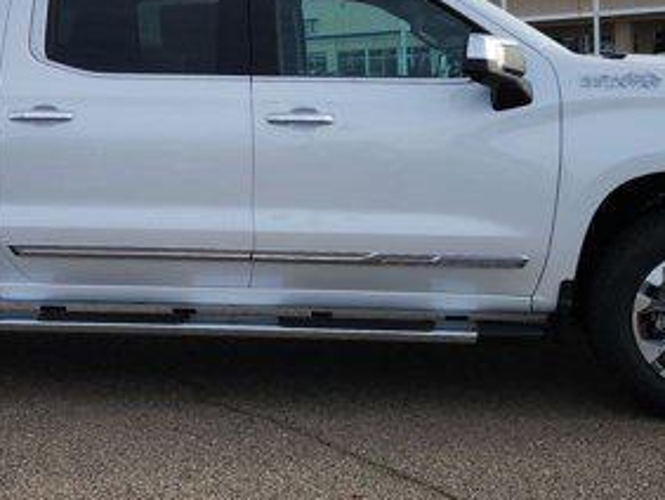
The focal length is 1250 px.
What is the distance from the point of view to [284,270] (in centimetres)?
525

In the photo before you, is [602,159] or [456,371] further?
[456,371]

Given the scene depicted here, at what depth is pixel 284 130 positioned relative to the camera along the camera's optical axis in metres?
5.15

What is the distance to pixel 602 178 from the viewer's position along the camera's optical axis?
5.12 m

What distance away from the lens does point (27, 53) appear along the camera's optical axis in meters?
5.34

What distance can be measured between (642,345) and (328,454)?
137 centimetres

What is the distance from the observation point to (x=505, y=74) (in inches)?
196

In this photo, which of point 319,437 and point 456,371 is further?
point 456,371

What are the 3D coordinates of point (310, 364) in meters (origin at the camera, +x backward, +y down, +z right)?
(-6.24, 0.56, -0.11)

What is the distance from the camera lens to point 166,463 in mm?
4711

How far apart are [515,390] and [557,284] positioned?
0.76m

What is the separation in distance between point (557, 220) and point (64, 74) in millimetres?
2159

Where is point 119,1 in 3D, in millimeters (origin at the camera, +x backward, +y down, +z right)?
(-5417, -1094, -938)

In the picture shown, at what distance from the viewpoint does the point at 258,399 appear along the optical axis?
558cm

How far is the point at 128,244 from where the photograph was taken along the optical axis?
206 inches

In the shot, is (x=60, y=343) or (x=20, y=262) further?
(x=60, y=343)

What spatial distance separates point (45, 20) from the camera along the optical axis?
5.40 meters

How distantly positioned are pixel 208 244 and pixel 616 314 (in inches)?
66.3

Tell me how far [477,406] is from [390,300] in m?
0.65

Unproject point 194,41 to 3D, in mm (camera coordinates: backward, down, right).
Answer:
(-5336, -899, -594)

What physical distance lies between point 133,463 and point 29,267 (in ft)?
3.67
